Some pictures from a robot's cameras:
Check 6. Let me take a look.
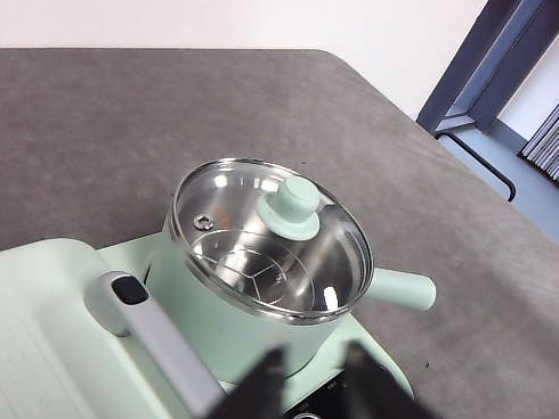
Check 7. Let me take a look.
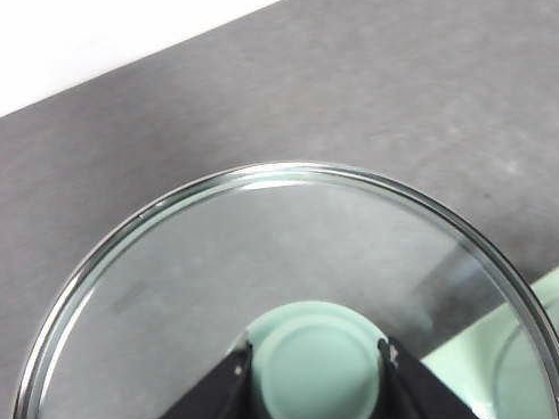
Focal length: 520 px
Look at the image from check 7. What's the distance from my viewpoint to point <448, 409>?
3.3 inches.

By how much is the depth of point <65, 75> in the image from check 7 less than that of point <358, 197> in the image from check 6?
9.6 inches.

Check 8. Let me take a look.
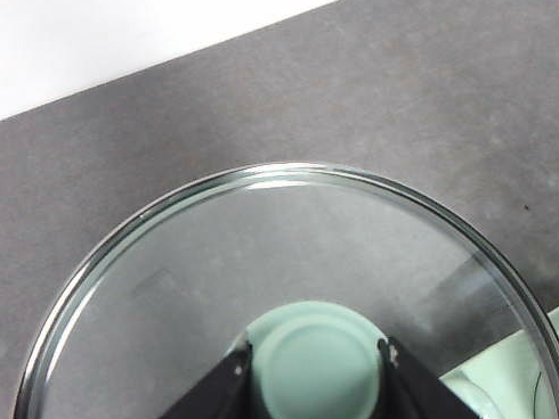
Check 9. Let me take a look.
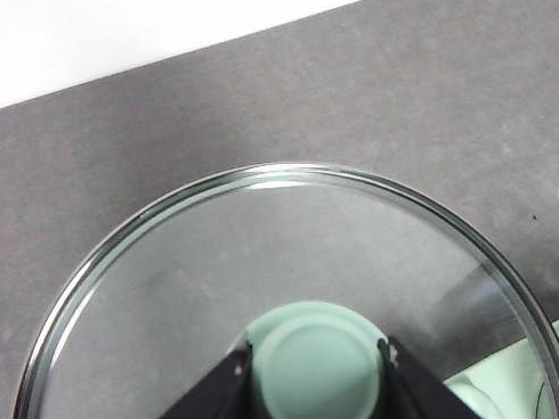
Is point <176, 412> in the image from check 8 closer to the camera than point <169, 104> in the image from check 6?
Yes.

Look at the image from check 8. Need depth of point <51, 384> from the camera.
5.8 inches.

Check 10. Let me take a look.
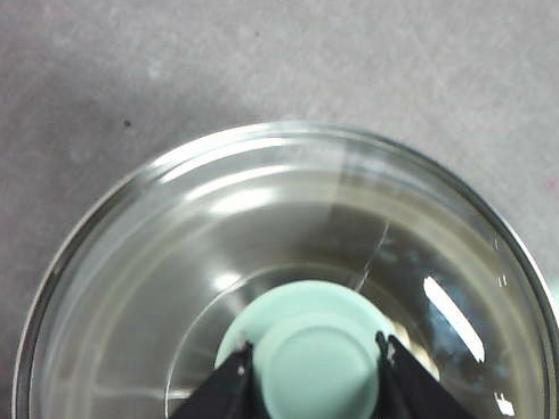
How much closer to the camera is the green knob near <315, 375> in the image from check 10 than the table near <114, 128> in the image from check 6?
20.7 inches.

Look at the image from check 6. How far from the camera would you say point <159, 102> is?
28.0 inches.

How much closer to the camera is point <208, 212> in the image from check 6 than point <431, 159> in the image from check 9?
3.2 inches.

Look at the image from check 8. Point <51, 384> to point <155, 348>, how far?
9.7 inches.

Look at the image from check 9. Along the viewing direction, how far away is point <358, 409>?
3.9 inches.

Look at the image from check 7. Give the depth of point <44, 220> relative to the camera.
17.4 inches.

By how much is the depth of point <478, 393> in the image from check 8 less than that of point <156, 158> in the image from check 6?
12.8 inches.

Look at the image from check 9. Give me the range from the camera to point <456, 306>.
15.5 inches.

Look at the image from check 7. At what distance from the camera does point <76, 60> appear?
18.8 inches.

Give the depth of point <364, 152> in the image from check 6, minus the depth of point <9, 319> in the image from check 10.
21.3 inches.

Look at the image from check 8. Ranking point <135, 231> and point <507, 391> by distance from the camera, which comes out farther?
Point <507, 391>.

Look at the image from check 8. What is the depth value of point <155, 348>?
15.3 inches.

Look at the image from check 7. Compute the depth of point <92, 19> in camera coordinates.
17.6 inches.

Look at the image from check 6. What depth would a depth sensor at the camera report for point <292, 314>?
13.1 inches.

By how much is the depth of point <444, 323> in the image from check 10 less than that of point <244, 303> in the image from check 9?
9.5 inches.

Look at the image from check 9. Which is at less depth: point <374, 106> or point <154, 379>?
Point <154, 379>.

